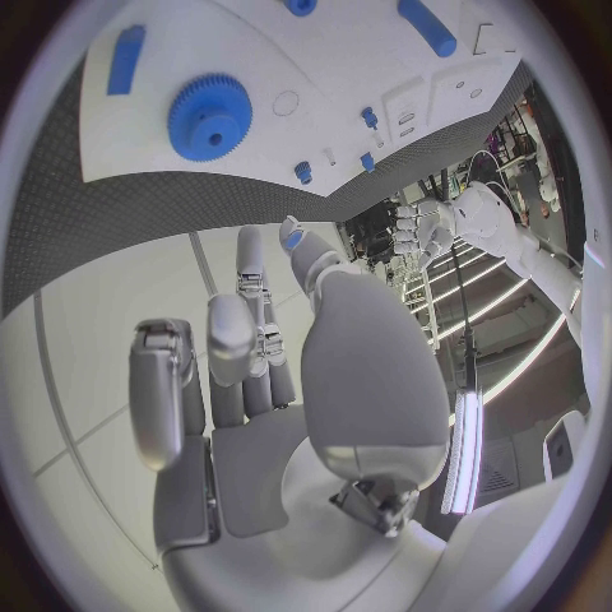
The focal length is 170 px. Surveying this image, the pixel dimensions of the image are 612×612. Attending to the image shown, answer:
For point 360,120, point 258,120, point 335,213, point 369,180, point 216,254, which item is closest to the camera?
point 258,120

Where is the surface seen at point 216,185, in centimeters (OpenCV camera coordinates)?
(-10.2, -11.9, 17.8)

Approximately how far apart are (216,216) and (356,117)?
233 millimetres

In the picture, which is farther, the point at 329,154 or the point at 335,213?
the point at 335,213

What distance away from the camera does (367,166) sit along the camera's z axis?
0.803ft

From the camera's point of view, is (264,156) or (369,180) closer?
(264,156)

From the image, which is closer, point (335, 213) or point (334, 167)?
point (334, 167)

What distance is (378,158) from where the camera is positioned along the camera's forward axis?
0.269 metres

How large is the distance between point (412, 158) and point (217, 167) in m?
0.429

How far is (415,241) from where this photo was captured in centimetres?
29.7

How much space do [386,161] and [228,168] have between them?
32.3 cm

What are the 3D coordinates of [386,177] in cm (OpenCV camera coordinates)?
(24.2, -28.5, 39.1)

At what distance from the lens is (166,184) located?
129 millimetres

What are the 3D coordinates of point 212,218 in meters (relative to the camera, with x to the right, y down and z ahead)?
(-0.142, -0.114, 0.246)

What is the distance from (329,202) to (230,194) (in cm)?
30.1

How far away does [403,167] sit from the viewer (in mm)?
348

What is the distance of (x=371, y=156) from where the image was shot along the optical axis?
0.254 metres

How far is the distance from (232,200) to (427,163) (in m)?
0.536

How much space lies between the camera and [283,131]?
0.144 m

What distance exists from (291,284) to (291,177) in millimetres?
1072

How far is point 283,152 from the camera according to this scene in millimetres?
177

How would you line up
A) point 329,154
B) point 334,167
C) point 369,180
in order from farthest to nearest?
point 369,180, point 334,167, point 329,154

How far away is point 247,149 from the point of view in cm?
14.8
